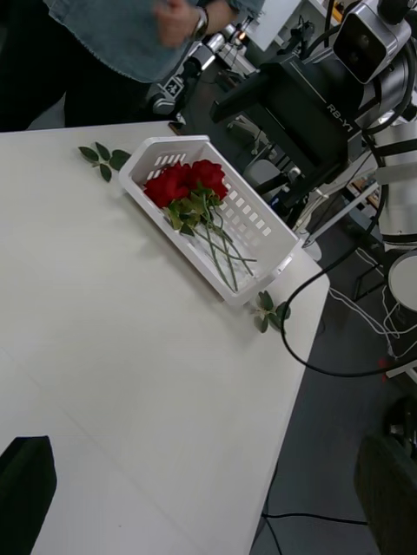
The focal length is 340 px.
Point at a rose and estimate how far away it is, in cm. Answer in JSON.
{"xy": [208, 174], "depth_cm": 78.4}
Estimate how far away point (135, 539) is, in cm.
36.2
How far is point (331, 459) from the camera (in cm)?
178.1
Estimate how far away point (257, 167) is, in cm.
213.9
